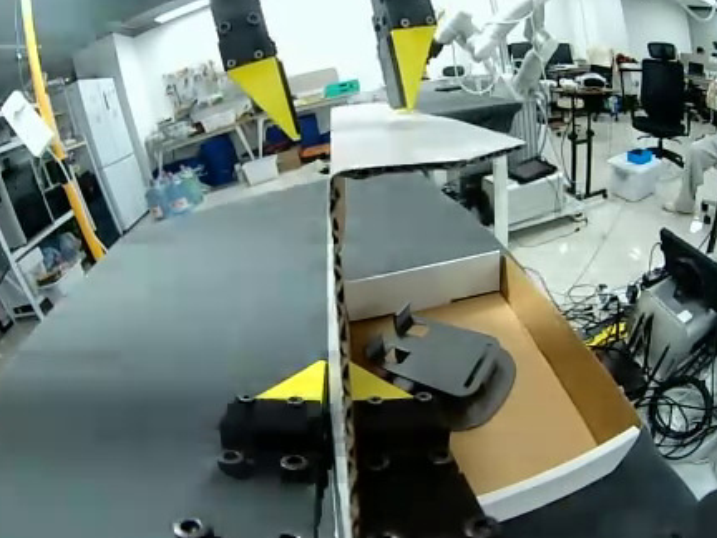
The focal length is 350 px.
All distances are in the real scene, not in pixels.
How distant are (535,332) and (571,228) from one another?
189.8cm

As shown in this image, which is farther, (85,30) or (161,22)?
(161,22)

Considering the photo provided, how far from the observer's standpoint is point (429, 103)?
4.745 ft

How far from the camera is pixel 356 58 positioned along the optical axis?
4.105 metres

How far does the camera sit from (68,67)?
298.2 cm

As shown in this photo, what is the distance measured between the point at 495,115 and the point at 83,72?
5.149 meters

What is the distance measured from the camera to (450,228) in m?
0.410

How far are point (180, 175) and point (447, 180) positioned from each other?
2902 mm

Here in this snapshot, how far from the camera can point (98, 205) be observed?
3.077 meters

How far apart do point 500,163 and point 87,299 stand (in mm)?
1557

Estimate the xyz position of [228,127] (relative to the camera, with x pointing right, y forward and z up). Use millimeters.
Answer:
(-1627, 3918, 1764)

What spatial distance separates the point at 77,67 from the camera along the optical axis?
307.6cm

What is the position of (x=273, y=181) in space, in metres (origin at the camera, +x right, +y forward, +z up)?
(-0.953, 3.748, 0.969)

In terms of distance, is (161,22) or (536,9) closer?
(536,9)

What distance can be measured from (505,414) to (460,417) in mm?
29

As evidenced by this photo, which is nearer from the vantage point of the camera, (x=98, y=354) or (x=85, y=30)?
(x=98, y=354)

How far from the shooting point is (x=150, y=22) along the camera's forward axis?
335.4cm

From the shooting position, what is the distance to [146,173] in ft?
12.846

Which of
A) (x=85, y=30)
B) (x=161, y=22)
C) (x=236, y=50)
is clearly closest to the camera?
(x=236, y=50)

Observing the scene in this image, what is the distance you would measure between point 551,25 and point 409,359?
628.1 cm

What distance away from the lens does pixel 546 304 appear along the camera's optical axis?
225mm

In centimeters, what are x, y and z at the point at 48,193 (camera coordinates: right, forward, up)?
(-299.1, 235.2, 65.1)

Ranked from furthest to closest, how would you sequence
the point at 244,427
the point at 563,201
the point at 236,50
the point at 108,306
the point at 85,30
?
1. the point at 85,30
2. the point at 563,201
3. the point at 108,306
4. the point at 236,50
5. the point at 244,427
